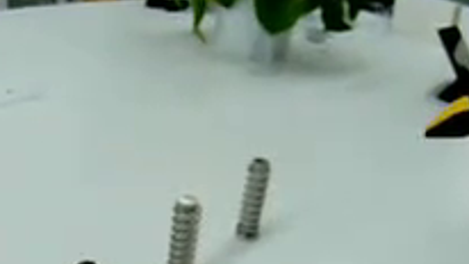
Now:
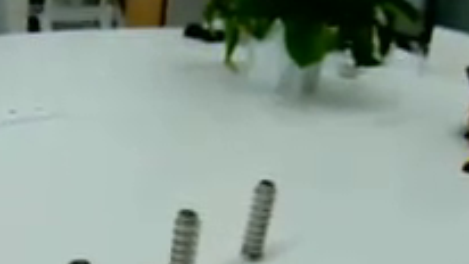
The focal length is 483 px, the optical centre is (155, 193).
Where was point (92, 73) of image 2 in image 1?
[58, 51]
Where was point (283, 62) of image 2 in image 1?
[253, 30]
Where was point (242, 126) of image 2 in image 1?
[218, 97]
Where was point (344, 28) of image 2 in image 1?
out of view
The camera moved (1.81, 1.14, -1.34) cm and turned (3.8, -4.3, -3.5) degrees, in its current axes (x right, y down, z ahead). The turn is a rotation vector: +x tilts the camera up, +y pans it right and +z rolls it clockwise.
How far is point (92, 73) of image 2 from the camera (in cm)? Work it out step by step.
Same point in image 1: (58, 51)
Lens distortion: too large to triangulate
Depth by eye ≈ 78.9 cm
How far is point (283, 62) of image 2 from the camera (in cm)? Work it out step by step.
Same point in image 1: (253, 30)
Lens distortion: too large to triangulate
Depth by eye ≈ 77.4 cm
